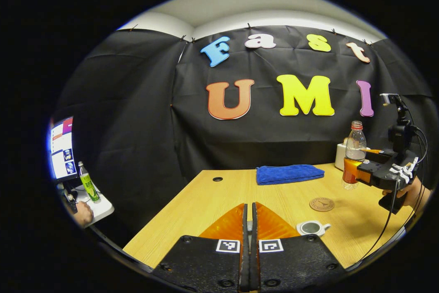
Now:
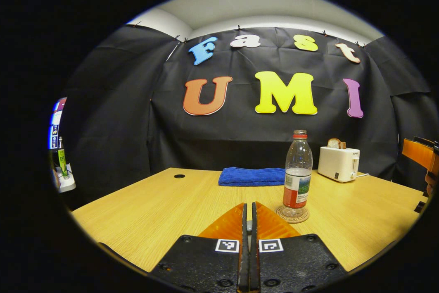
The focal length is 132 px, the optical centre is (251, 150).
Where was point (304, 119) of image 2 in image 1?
[324, 119]
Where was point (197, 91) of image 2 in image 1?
[220, 95]
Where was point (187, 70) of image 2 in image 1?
[204, 72]
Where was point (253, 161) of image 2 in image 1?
[281, 160]
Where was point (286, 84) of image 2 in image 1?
[306, 87]
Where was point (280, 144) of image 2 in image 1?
[304, 143]
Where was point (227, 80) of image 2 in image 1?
[249, 83]
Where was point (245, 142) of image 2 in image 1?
[273, 143]
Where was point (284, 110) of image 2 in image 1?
[306, 112]
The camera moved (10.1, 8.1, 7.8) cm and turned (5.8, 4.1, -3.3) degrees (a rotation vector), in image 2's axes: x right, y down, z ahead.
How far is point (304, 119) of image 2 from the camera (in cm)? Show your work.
In image 1: (324, 119)
Lens distortion: too large to triangulate
Estimated depth ~ 63.3 cm
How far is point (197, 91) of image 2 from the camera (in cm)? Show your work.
In image 1: (220, 95)
Lens distortion: too large to triangulate
Estimated depth ~ 67.1 cm
